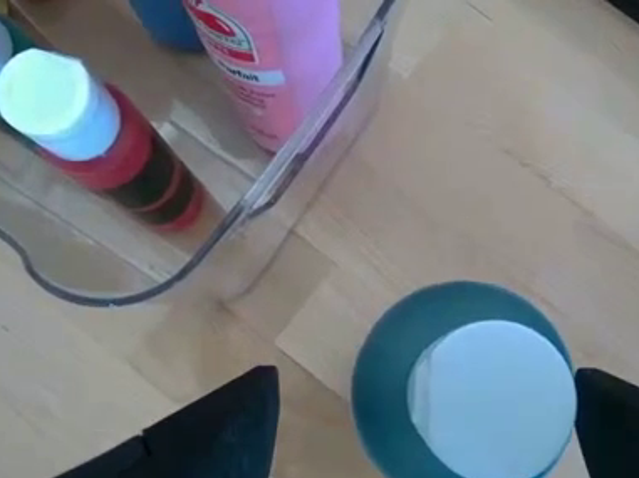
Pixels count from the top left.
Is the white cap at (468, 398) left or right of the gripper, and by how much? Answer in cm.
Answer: right by 0.4cm
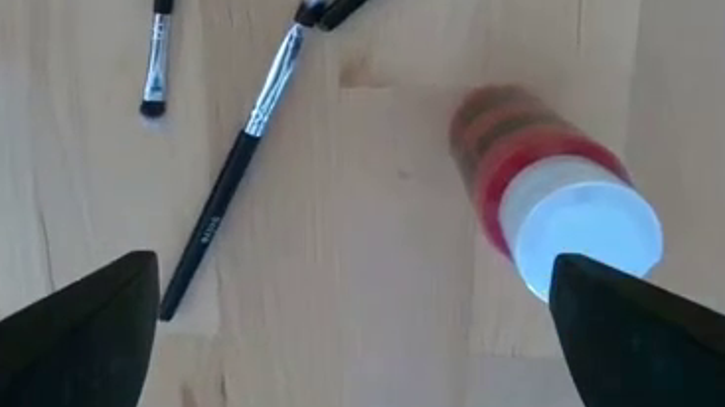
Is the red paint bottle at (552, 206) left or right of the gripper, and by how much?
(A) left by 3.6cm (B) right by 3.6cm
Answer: B
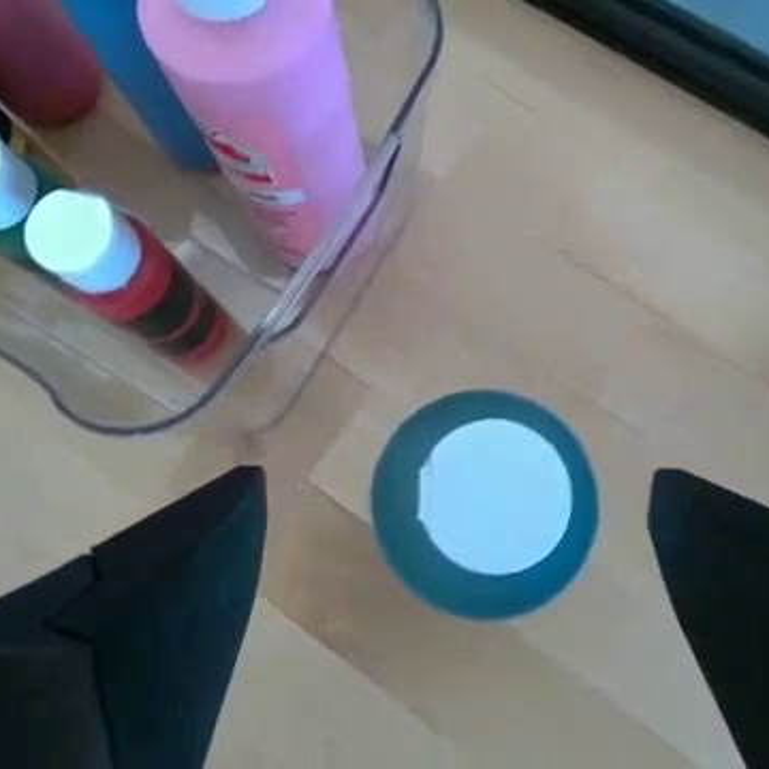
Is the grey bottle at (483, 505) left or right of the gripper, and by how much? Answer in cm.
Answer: right by 0.4cm
